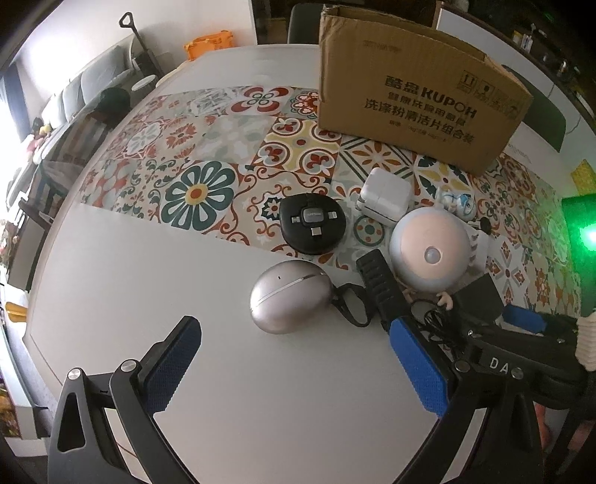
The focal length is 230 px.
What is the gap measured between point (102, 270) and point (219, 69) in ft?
1.544

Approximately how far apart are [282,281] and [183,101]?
399 millimetres

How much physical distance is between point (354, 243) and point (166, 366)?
171mm

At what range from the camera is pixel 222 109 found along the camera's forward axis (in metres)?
0.292

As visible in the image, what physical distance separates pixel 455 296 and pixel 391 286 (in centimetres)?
5.9

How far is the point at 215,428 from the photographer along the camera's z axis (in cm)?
14.1

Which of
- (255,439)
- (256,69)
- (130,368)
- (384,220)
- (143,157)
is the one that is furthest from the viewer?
(256,69)

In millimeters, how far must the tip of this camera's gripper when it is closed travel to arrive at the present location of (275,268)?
47

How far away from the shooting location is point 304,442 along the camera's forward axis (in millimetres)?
136

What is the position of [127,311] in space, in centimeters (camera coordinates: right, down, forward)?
(-17.0, 5.9, 18.1)

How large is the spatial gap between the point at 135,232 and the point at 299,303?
0.204 metres

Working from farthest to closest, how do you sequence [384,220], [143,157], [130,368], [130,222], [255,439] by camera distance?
[143,157] > [130,222] > [384,220] > [255,439] > [130,368]

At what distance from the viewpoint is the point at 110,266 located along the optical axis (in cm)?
20.0

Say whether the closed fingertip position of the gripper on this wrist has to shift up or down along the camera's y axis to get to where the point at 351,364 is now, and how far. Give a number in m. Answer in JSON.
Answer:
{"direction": "down", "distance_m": 0.052}

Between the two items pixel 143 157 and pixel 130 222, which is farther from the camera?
pixel 143 157

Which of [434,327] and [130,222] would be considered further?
[130,222]

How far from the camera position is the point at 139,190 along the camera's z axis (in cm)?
23.8

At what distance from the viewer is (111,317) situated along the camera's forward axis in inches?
7.02

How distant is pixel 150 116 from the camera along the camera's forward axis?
12.37 inches

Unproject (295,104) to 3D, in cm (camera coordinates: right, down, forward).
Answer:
(0.0, -21.6, 28.4)

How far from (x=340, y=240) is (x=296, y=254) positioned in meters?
0.040

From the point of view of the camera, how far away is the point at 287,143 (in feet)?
0.816

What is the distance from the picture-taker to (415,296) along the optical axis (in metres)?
0.171

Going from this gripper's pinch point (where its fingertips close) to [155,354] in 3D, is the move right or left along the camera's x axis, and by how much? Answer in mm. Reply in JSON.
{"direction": "left", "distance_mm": 55}

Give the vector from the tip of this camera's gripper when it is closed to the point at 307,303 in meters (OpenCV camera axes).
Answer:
(0.008, 0.000, 0.024)

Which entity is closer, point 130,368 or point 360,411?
point 130,368

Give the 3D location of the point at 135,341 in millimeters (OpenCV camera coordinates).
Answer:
(-156, 85, 170)
